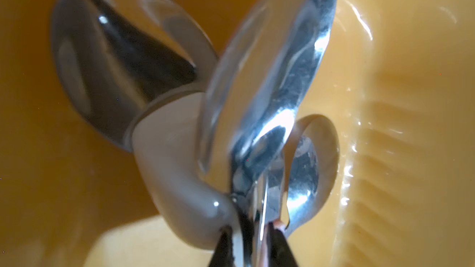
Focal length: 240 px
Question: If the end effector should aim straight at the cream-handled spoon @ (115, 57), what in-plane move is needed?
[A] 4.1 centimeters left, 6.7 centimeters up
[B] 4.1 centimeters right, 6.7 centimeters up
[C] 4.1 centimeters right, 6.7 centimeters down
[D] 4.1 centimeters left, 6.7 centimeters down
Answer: A

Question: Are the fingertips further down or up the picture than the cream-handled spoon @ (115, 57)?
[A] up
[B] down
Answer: B

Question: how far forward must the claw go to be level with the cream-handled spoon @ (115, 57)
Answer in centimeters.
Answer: 0.9 centimeters

